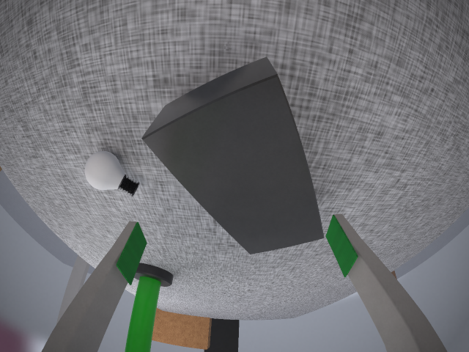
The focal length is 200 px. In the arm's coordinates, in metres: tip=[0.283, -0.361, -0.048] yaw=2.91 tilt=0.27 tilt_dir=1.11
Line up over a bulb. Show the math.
Bulb: at (108, 173)
Going straight down, the gripper lands at: (237, 194)
Offset right in the image ≈ -0.094 m
Offset up in the image ≈ 0.001 m
Image right, in the arm's axes = (cos(yaw), sin(yaw)) = (cos(2.91), sin(2.91)) = (-0.973, 0.230)
Image up, in the arm's axes = (-sin(yaw), cos(yaw)) = (-0.230, -0.973)
Move = offset right · image right + offset up · image up = -0.094 · (-0.973, 0.230) + 0.001 · (-0.230, -0.973) = (0.091, -0.023) m
New position = tip + move = (0.283, -0.361) + (0.091, -0.023) = (0.374, -0.384) m
Distance to move = √(0.091² + (-0.023)²) = 0.094 m
Lined up to begin with (within 0.02 m)? 0.094 ≥ 0.02, so no
